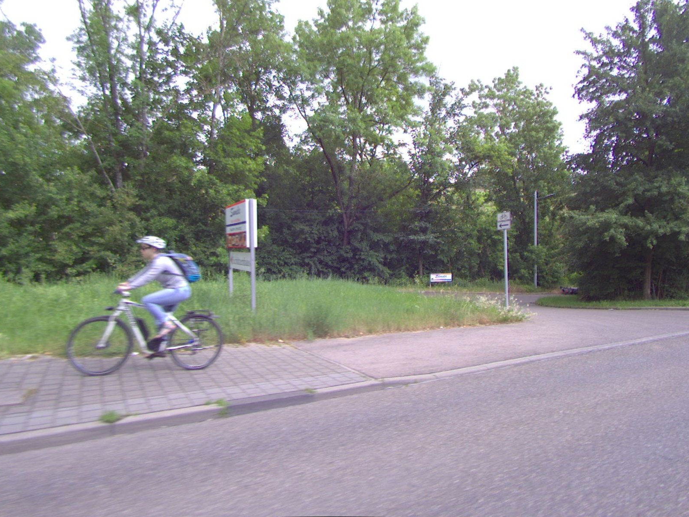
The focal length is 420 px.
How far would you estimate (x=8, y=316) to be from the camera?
7000mm

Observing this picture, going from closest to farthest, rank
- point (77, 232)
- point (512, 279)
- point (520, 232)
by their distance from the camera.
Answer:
1. point (77, 232)
2. point (512, 279)
3. point (520, 232)

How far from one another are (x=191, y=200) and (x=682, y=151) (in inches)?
871

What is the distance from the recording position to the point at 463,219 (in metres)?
40.3

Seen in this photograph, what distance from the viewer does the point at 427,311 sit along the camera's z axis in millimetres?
10374

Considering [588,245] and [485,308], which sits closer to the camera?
[485,308]

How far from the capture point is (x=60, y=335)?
6342 mm

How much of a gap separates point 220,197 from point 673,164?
2017 cm

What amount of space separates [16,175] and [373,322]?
732 inches

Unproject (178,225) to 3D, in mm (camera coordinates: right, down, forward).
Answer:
(-8558, -1646, 21762)

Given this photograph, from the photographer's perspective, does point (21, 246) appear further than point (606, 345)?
Yes

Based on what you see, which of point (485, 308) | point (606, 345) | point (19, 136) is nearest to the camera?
point (606, 345)

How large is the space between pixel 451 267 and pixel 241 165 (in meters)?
25.9

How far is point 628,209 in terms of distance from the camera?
720 inches

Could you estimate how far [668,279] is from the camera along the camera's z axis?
20908mm

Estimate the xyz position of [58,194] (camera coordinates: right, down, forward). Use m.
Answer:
(-13.29, -2.83, 19.46)

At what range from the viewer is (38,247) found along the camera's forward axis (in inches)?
763

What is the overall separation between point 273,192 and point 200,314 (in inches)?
1535

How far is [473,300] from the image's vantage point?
39.1 feet

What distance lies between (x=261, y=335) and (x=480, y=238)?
33.9 meters

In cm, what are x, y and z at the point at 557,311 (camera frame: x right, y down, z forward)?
(664, 160, 1336)

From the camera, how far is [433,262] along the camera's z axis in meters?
37.7
